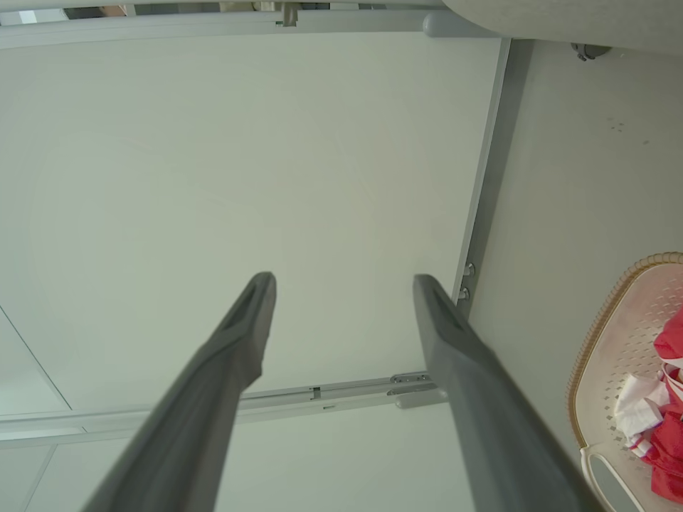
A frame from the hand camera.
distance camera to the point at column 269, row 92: 70.0 cm
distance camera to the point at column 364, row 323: 104.3 cm
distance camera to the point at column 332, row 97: 72.0 cm
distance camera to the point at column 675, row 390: 39.1 cm
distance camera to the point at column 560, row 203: 69.7 cm
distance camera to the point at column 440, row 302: 9.5 cm
